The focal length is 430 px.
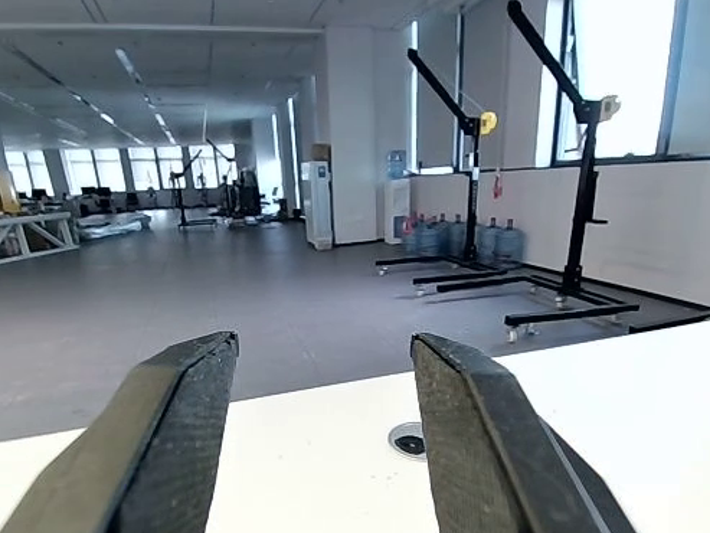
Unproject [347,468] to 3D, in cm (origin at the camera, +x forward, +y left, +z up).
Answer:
(30.4, 0.5, -14.7)

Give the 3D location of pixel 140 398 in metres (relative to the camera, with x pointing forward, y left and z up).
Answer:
(0.064, 0.033, -0.020)

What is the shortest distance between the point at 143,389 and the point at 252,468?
0.273 metres

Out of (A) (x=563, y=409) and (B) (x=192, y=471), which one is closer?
(B) (x=192, y=471)

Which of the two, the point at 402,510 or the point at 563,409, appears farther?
the point at 563,409

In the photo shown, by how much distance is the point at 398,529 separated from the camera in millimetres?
252

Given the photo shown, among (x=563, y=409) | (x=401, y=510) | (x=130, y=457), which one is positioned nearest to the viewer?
(x=130, y=457)

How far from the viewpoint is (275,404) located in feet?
1.271

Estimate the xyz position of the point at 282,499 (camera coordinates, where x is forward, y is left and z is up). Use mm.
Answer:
(275, 48, -154)

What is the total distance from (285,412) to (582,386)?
275 millimetres

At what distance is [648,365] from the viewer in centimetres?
44.8

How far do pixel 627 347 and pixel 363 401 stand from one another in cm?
30.6

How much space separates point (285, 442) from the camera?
1.089 ft

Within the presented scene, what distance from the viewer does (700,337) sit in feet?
1.672

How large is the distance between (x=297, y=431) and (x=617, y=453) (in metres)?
0.240

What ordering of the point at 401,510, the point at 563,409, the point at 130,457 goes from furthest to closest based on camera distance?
the point at 563,409, the point at 401,510, the point at 130,457

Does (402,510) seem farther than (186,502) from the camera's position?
Yes

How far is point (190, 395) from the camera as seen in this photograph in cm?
7.0

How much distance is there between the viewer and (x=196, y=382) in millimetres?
73

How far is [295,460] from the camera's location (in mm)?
313

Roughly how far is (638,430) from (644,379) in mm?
96

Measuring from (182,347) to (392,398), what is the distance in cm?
33.8

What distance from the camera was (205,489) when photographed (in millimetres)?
74
